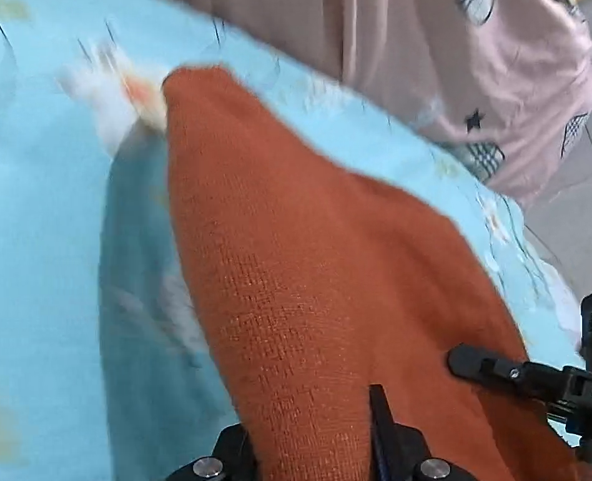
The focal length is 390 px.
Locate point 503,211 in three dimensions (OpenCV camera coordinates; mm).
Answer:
(389, -65, 655)

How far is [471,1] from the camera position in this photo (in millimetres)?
396

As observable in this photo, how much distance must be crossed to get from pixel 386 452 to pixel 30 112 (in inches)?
9.30

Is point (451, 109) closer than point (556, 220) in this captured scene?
Yes

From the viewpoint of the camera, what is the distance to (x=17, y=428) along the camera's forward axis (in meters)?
0.099

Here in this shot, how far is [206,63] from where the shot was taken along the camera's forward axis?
1.002ft

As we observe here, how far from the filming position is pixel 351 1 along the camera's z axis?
1.175 ft

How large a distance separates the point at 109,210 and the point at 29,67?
0.405 feet

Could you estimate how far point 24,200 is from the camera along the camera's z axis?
0.503ft

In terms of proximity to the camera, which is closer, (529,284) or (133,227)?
(133,227)

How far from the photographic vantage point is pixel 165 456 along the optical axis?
129 mm

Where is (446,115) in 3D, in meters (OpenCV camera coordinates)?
(0.221, -0.194, 0.531)

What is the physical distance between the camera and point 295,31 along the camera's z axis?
0.374 metres

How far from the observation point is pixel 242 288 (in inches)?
3.61

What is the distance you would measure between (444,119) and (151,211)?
0.479 metres

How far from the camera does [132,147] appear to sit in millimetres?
214

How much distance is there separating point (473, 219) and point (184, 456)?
496 mm

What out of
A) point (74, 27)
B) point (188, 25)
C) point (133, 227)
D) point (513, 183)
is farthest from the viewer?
point (513, 183)

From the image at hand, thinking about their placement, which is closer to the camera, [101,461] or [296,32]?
[101,461]

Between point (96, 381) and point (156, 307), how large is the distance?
0.158 ft

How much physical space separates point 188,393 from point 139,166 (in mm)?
132

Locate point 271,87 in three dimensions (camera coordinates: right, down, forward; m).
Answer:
(-0.025, -0.150, 0.356)

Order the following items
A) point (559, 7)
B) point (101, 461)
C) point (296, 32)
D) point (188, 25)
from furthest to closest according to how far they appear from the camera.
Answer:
point (559, 7)
point (296, 32)
point (188, 25)
point (101, 461)
